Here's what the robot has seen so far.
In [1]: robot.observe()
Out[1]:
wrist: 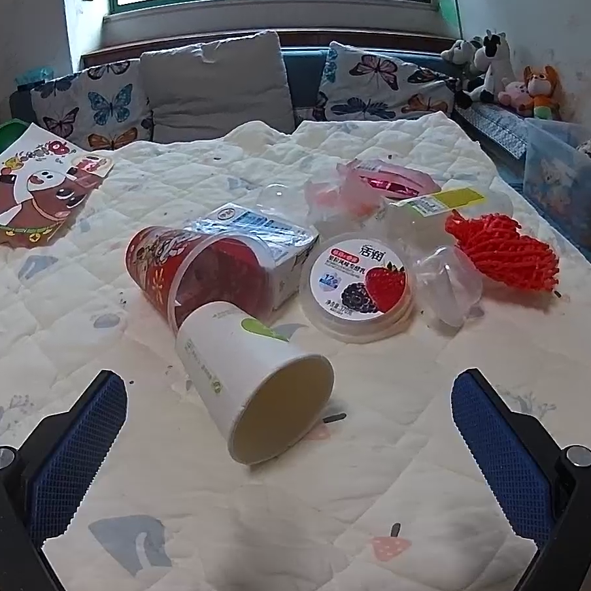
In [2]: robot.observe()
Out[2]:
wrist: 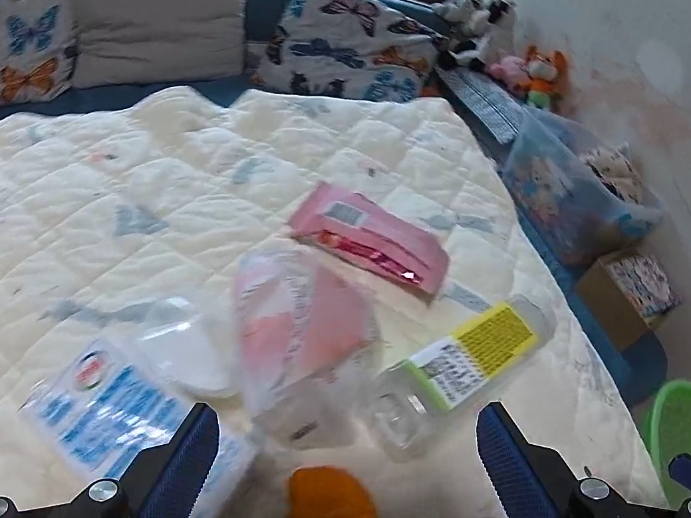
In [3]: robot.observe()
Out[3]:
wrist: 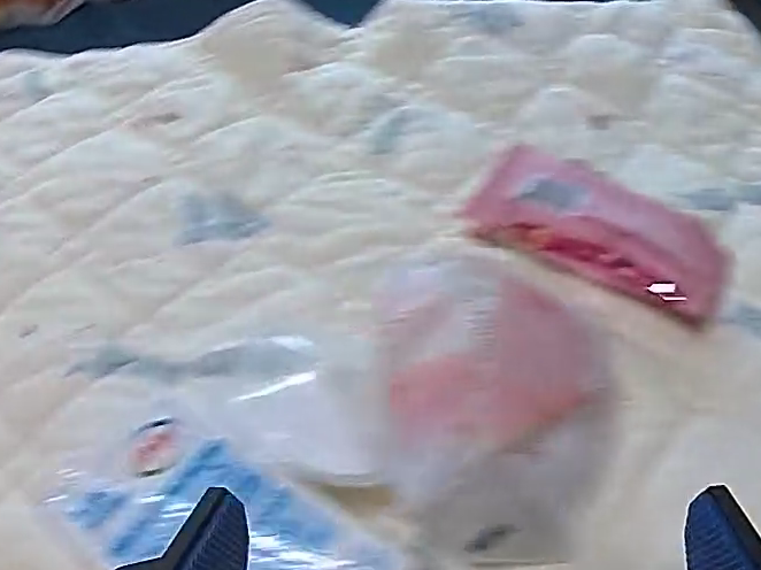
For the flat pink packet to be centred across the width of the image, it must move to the left.
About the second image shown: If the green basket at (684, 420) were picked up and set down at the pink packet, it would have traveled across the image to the left.
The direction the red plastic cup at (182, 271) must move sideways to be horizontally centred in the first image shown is right.
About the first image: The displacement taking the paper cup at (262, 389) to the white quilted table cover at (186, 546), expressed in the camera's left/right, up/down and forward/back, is 1.6 inches left, 3.6 inches down and 0.6 inches back.
